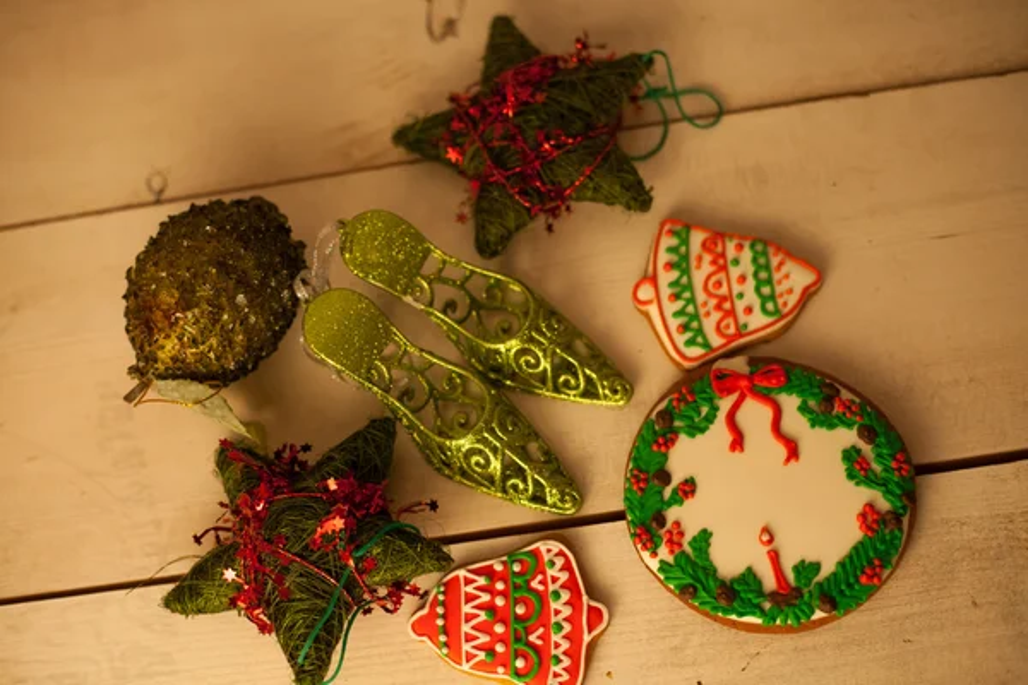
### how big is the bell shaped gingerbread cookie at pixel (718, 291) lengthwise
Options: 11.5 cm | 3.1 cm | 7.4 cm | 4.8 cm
7.4 cm

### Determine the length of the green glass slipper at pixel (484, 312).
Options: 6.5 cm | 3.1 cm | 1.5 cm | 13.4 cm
13.4 cm

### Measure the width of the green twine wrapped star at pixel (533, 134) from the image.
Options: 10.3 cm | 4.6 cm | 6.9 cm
10.3 cm

